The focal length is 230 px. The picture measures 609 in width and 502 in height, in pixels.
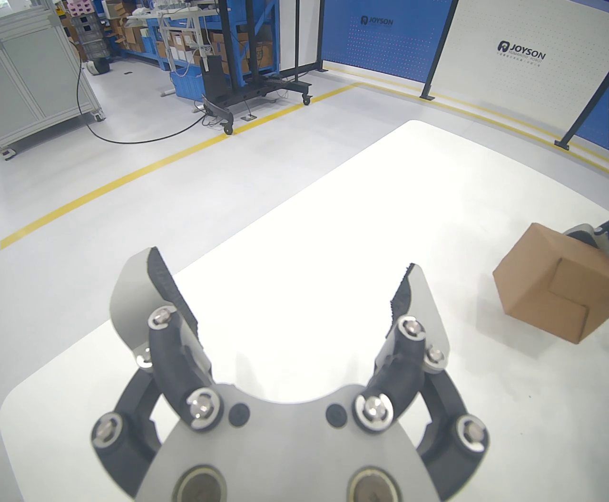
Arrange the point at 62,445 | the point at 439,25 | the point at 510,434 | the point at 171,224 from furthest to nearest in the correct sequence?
the point at 439,25
the point at 171,224
the point at 510,434
the point at 62,445

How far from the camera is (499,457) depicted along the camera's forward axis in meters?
0.190

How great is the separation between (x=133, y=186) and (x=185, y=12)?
144.8cm

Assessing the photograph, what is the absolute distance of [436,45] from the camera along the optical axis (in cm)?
212.5

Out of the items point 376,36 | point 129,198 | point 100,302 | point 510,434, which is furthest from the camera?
point 376,36

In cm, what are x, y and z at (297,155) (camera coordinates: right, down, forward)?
(4.6, -73.7, 166.8)

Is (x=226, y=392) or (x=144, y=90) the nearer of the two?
(x=226, y=392)

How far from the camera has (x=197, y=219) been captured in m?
1.239

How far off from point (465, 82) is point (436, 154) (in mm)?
2674

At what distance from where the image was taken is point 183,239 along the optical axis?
1151 mm

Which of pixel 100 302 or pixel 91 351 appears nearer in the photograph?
pixel 91 351

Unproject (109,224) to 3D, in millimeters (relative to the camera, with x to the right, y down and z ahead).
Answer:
(-1010, -173, 1227)

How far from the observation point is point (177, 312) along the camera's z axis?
87 millimetres

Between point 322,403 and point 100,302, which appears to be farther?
point 100,302

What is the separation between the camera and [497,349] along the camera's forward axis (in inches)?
10.15

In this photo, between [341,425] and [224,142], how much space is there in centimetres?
204.2

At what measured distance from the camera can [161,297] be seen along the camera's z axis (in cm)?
9.0

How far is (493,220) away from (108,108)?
3.414 m

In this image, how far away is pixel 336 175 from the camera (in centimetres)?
46.1

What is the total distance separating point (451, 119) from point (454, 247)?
260.3 centimetres

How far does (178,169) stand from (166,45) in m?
1.959

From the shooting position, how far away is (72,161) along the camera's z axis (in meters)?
1.653

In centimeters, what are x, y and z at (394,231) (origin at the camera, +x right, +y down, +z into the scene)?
(17.0, -3.9, 37.1)
